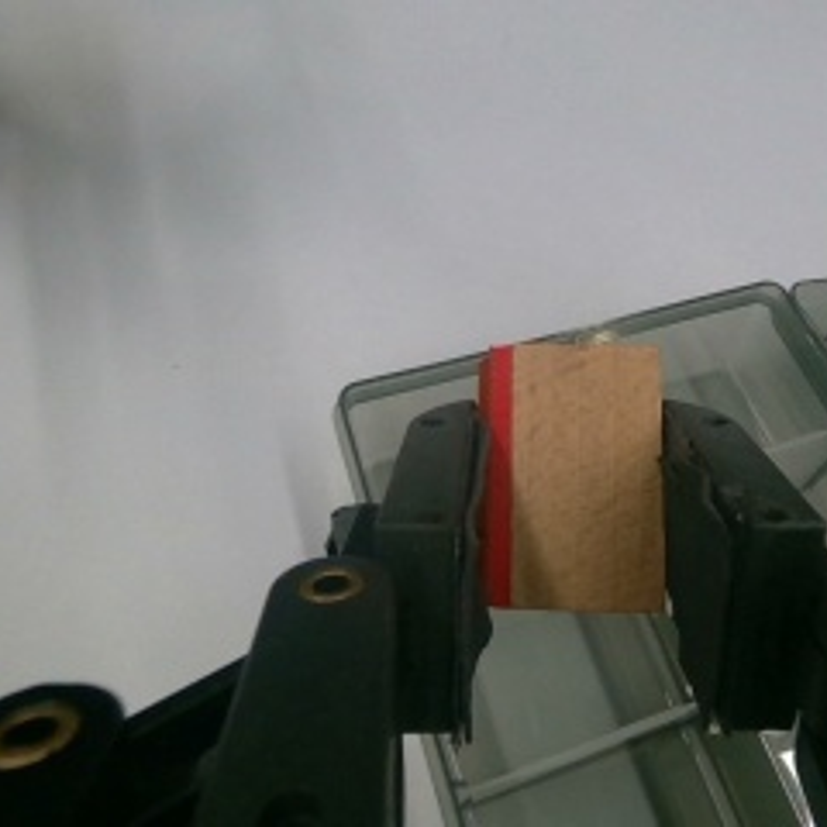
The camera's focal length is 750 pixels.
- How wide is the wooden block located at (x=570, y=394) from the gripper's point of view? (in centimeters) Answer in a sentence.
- It measures about 1.9 centimetres.
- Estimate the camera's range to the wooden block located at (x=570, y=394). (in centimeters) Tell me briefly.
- Roughly 8.4 centimetres from the viewpoint.
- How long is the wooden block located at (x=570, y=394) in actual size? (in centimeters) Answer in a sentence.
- It comes to about 2.9 centimetres.
